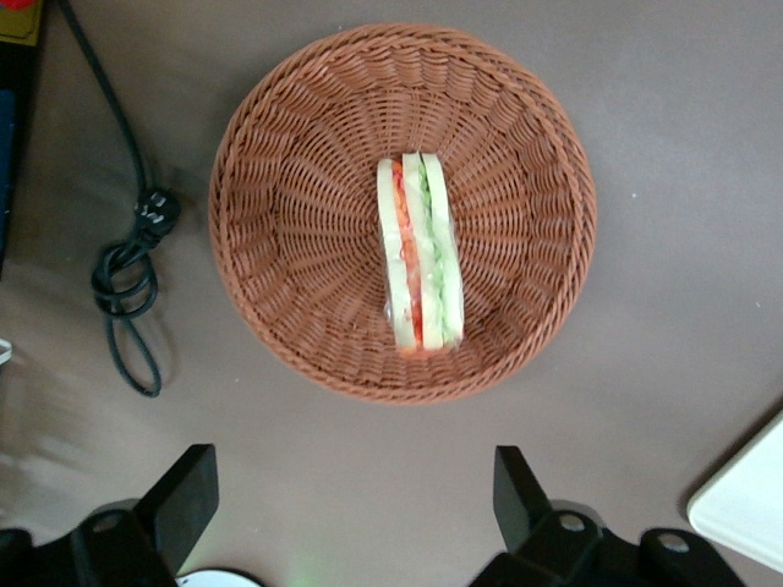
Question: Whether the sandwich at pixel x=420, y=252 is to the gripper's right.
Answer: yes

Question: Give the horizontal offset in the image from the fingertips to the basket at pixel x=263, y=182. Answer in a sentence.
Answer: Lining my fingers up with the basket at pixel x=263, y=182 takes a sideways move of 94 millimetres left.

Question: Homework: in the wrist camera image, how far above or below the gripper axis is the sandwich at pixel x=420, y=252? Answer in a sentence.
Answer: For the arm to point straight at the sandwich at pixel x=420, y=252, its up/down shift in the gripper's own frame is 57 millimetres up.

Question: In the robot's wrist image, does the tool tip move up or down to aim at the basket at pixel x=263, y=182? Answer in a sentence.
Answer: In the camera picture, the jaws need to travel toward the basket at pixel x=263, y=182 by going up.

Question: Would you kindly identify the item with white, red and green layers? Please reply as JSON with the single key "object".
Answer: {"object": "sandwich"}

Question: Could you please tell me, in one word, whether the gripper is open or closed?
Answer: Open

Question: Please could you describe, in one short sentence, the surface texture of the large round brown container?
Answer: It has a woven wicker texture with strands radiating out from the centre.

